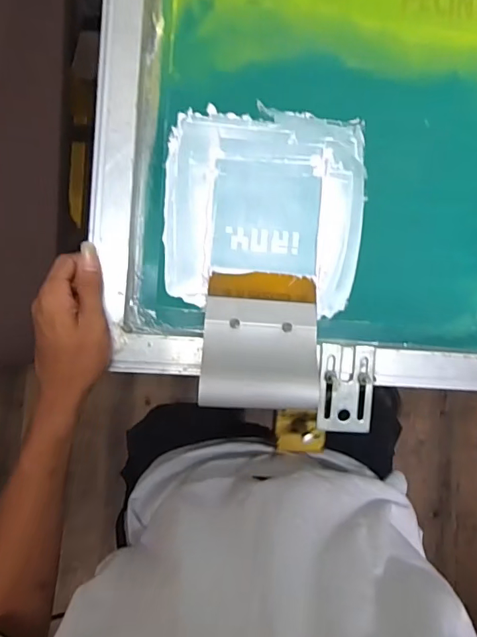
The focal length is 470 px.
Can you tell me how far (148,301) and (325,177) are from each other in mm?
208

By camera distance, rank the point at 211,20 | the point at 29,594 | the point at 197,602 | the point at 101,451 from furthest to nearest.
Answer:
the point at 101,451
the point at 211,20
the point at 29,594
the point at 197,602

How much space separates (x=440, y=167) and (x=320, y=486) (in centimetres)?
32.8

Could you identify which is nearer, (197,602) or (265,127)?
(197,602)

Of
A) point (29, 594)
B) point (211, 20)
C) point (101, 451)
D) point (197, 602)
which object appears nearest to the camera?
point (197, 602)

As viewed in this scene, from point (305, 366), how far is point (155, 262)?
0.570 feet

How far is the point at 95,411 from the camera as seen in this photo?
130.4 centimetres

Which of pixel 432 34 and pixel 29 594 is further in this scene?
pixel 432 34

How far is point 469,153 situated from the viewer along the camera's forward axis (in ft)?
1.487

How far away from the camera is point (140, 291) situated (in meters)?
0.450

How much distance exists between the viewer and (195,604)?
27.6 centimetres

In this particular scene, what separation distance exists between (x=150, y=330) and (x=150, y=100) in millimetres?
214

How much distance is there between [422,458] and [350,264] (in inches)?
43.07

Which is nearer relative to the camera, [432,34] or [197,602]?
[197,602]

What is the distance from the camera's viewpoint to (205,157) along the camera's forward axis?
450mm

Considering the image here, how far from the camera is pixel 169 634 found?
0.256 m

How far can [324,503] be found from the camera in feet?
1.291

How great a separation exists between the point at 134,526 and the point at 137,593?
0.206m

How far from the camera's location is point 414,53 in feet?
1.486

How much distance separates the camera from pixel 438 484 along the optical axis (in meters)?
1.338

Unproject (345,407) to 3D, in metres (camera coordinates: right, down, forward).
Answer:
(0.100, 0.083, 0.429)

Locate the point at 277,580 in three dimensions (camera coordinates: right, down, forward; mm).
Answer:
(25, 166, 293)

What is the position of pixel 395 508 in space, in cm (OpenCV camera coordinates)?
(14.9, 18.0, 43.1)
